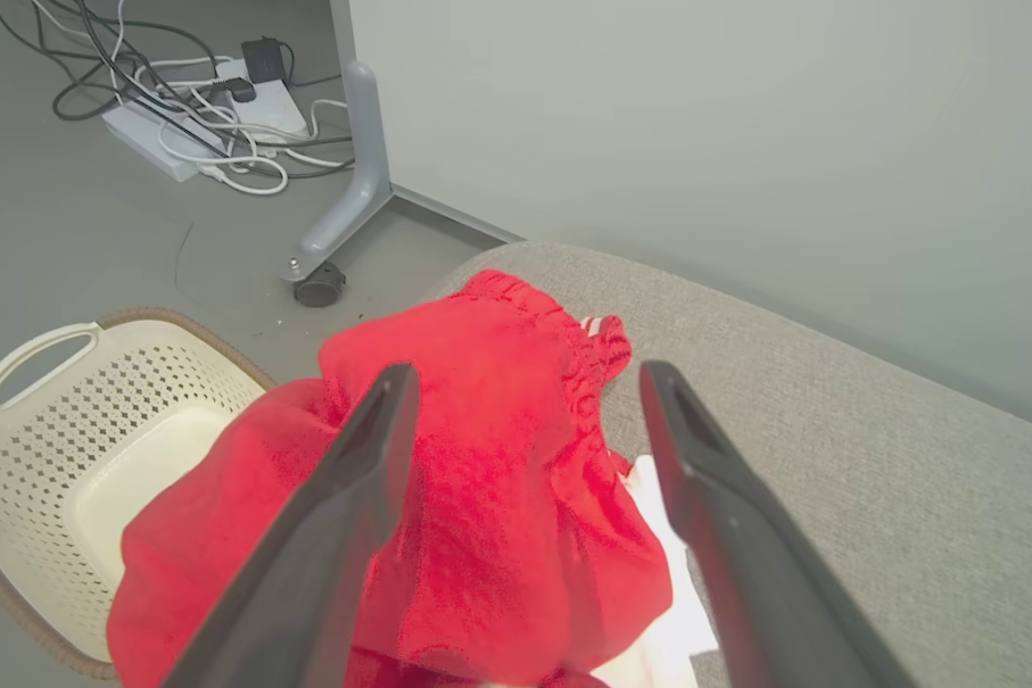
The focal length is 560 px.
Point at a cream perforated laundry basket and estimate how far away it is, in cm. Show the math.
Pixel: (19, 438)
Edge pixels: (2, 603), (161, 309)
Size in pixels = √((161 - 2)² + (603 - 309)²) = 334 px
Real size ≈ 26.7 cm
Distance = focal length × real size / size in pixels = 560 × 26.7 / 334 = 44.8 cm
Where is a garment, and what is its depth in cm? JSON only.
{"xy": [498, 495], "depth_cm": 14.5}
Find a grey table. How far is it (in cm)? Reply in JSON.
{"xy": [952, 540], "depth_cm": 24.9}
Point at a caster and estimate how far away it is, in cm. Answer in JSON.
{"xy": [321, 280], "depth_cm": 74.7}
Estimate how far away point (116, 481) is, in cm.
58.2
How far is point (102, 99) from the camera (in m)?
0.93
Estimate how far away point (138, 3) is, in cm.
112.6
